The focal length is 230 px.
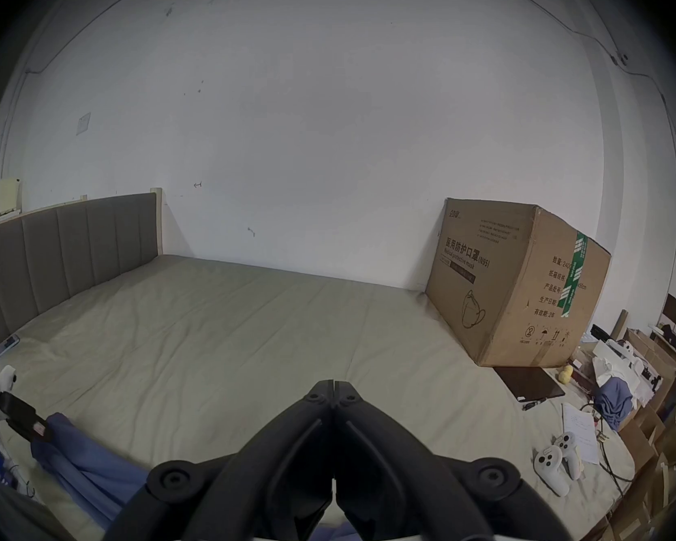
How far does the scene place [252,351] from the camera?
19.96 inches

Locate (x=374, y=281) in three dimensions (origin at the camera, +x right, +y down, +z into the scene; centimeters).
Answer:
(18.6, 5.4, 117.2)

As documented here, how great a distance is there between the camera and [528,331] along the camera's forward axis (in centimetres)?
54.5

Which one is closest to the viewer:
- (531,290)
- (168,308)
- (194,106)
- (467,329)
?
(531,290)

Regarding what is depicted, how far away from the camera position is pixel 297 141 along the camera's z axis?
0.970 m

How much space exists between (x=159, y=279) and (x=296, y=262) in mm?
655

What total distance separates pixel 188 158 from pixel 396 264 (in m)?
1.241

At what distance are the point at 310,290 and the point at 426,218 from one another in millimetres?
661

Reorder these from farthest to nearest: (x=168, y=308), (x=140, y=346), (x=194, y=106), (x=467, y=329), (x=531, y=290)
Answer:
1. (x=194, y=106)
2. (x=467, y=329)
3. (x=168, y=308)
4. (x=531, y=290)
5. (x=140, y=346)

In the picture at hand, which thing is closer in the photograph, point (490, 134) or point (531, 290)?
point (531, 290)

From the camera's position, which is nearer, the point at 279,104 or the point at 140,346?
the point at 140,346

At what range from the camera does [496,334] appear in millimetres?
557

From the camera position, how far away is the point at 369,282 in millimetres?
1153

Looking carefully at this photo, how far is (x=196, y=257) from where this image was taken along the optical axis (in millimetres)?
1144

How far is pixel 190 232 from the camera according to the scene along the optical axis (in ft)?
3.607

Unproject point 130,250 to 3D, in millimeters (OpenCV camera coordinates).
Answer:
(-1016, -123, 831)

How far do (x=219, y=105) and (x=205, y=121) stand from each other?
114mm

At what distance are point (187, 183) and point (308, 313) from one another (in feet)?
3.221

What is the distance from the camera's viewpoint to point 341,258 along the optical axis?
1.138m

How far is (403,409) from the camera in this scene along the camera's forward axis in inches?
15.99

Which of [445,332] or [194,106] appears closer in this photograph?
[445,332]

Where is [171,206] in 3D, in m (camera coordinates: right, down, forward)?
(-0.929, -0.380, 1.051)

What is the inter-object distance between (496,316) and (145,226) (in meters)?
1.564
